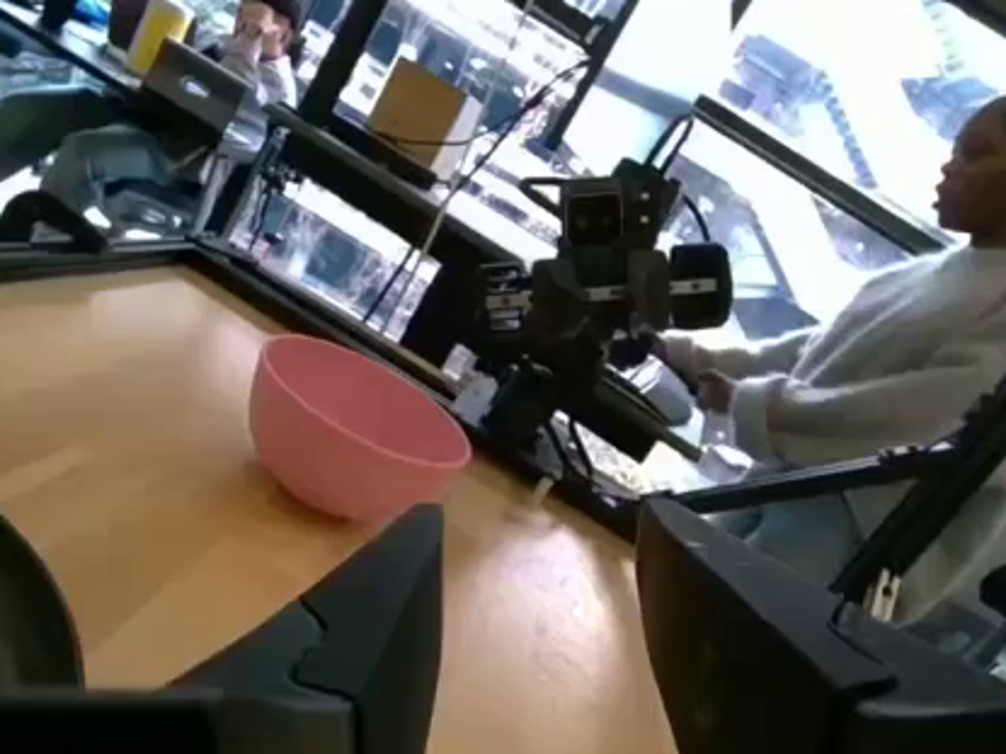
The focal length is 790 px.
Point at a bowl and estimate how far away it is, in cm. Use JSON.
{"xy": [362, 444], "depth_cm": 44.3}
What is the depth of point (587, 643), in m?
0.537
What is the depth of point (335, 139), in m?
1.121
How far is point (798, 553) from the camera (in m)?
0.876
